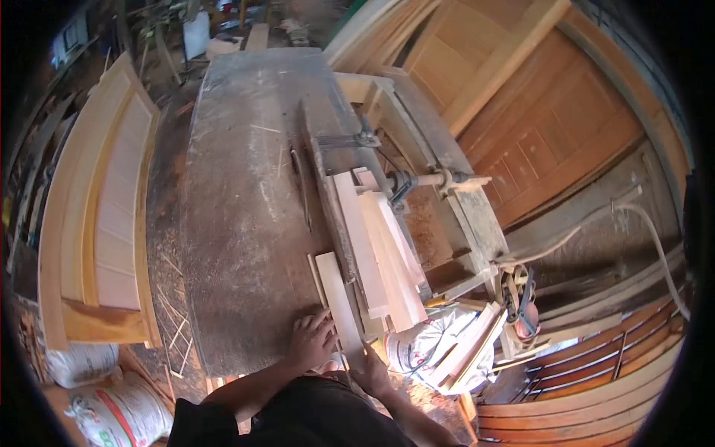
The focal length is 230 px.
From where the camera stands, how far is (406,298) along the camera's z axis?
22.15 inches

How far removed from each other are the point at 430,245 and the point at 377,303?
1.363 m

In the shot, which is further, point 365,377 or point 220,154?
point 220,154

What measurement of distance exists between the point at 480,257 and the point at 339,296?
64.7 centimetres

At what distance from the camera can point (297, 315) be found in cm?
53.4

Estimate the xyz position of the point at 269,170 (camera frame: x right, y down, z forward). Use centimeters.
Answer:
(-26.1, -18.0, 67.4)

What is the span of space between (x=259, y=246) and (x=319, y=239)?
16.8cm

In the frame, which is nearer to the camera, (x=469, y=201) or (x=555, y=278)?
(x=469, y=201)

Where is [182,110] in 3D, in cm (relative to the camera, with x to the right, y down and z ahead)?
(-184.4, -126.8, 172.4)

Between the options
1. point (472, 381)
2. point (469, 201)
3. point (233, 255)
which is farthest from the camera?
point (469, 201)

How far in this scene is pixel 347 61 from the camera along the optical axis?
1.837 metres

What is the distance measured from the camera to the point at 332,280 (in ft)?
1.937

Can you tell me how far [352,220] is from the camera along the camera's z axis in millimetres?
623

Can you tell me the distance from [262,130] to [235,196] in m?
0.283

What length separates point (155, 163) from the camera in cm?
141.0

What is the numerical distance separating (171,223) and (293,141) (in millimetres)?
1321

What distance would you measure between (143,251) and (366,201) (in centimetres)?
158.6

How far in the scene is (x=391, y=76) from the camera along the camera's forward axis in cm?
147.1

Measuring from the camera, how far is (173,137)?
1.556 m

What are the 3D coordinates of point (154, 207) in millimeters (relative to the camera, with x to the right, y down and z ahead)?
(-1568, -155, 1309)

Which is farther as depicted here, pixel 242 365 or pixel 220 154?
pixel 220 154

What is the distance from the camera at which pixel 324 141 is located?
79.3 cm

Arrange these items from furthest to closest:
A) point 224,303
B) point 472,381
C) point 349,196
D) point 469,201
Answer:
point 469,201 → point 472,381 → point 349,196 → point 224,303
